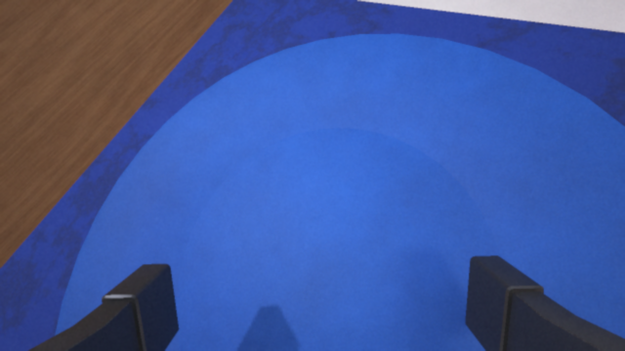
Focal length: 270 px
What's the z-distance of the plate at (365,200) from the camera? Give it in inches.
5.2
Out of the point at (374,82) and the point at (240,35), which one is the farther away?
point at (240,35)
Work out how far the point at (203,40) is from the camera's viewpoint. Give it in inches.
9.2
